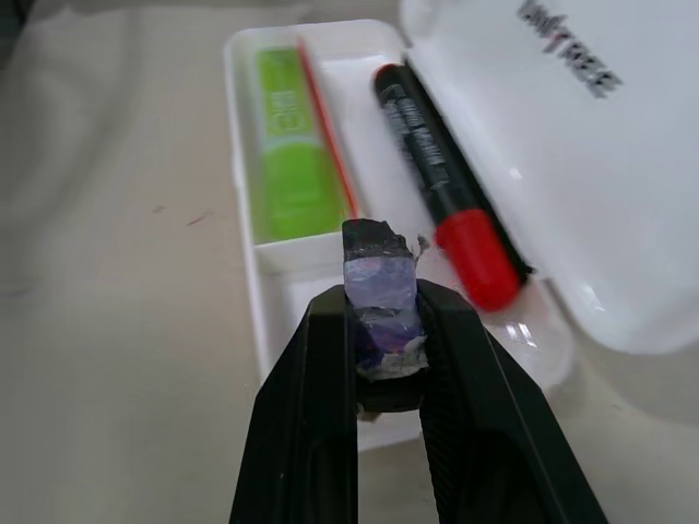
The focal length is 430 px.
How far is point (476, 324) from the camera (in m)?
0.075
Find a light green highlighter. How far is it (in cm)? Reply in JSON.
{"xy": [304, 197], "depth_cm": 15.3}
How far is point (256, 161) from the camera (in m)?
0.173
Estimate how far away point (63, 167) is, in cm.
18.5
